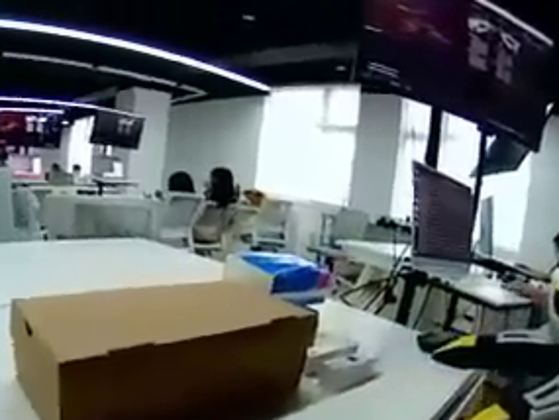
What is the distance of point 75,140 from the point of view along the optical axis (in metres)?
4.334

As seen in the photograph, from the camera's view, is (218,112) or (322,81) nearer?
(322,81)

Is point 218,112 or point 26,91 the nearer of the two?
point 26,91

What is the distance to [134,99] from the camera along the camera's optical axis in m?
5.582

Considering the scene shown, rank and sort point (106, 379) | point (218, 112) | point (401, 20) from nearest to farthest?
point (106, 379)
point (401, 20)
point (218, 112)

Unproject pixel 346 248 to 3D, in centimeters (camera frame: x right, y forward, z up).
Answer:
(40.5, 248.8, -21.7)

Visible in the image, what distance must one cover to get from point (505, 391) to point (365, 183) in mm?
4938

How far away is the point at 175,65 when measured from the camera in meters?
5.407

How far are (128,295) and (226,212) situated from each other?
3624 millimetres

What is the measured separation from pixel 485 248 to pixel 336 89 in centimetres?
409.7

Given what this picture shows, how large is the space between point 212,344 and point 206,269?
27.49 inches

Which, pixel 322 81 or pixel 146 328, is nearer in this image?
pixel 146 328

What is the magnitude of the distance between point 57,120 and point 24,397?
3.605 meters

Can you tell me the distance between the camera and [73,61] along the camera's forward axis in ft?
15.466

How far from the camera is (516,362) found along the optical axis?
31.7 centimetres

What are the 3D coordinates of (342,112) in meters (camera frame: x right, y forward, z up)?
(0.846, 5.278, 1.278)

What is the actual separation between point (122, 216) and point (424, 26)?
1164 millimetres

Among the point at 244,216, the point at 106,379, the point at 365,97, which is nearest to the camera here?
the point at 106,379

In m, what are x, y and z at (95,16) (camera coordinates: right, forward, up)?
(-1.652, 3.557, 2.053)

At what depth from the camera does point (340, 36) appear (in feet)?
13.599

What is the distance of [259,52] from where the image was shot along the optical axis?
188.35 inches

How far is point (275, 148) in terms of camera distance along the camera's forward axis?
225.33 inches

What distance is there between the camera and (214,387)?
36.1cm
